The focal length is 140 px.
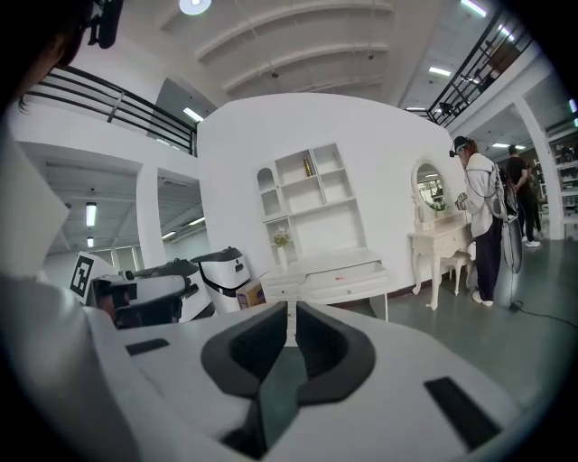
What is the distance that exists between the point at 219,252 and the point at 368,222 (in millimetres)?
1693

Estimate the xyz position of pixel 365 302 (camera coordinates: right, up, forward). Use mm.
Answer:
(974, -908, 1539)

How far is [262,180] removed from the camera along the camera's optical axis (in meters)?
1.45

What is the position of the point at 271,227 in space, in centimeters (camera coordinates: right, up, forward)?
(-21.6, 6.1, 151.3)

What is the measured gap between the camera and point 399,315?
3.651 ft

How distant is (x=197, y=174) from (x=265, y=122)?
4.698 ft

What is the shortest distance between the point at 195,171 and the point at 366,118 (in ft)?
9.04

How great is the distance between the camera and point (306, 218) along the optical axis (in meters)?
1.61

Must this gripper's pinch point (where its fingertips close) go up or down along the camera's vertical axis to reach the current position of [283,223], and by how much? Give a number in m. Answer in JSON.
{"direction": "up", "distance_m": 0.162}

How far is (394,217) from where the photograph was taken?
1359 millimetres

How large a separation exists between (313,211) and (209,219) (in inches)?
64.77

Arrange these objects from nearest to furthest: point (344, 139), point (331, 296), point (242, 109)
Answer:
point (331, 296), point (344, 139), point (242, 109)

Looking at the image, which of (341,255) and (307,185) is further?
(307,185)

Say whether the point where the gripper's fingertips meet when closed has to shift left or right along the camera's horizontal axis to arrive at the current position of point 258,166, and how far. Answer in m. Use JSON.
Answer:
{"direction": "left", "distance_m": 0.358}

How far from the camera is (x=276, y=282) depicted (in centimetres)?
109.1

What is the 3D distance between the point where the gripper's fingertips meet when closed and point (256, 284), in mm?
1237

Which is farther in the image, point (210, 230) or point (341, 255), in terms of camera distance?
point (210, 230)

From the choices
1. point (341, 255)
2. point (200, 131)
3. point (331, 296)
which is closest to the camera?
point (331, 296)

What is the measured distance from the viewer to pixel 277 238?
4.283 feet

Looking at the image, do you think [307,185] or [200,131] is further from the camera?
[200,131]

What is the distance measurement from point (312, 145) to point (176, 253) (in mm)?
6338

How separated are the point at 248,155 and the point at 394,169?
1.91m

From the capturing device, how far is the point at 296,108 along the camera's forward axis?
5.062 ft

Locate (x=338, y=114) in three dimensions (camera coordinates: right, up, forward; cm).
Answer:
(63.5, 159.4, 142.2)

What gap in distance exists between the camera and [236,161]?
179.4cm

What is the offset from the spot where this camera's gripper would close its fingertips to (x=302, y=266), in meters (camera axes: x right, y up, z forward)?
(0.113, -0.257, 1.132)

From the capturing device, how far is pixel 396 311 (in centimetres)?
118.0
